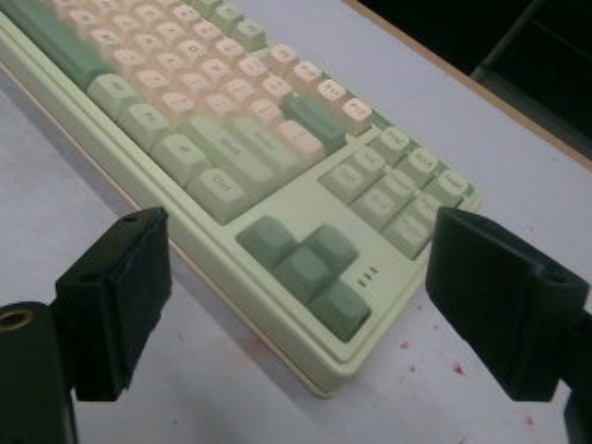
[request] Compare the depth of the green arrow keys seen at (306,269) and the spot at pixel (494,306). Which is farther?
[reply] Of the two, the green arrow keys seen at (306,269) and the spot at pixel (494,306), the farther is the green arrow keys seen at (306,269).
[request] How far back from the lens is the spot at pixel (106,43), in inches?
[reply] In camera coordinates, the spot at pixel (106,43) has a depth of 7.6 in.
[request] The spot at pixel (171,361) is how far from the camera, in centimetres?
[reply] The camera sees the spot at pixel (171,361) at a depth of 14.0 cm.
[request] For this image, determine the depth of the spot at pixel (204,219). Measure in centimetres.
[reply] The spot at pixel (204,219) has a depth from the camera of 15.8 cm.
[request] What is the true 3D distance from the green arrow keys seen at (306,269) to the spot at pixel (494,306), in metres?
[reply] As the crow flies, the green arrow keys seen at (306,269) to the spot at pixel (494,306) is 0.079 m.
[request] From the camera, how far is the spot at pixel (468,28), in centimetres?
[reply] The spot at pixel (468,28) is at a depth of 151.5 cm.
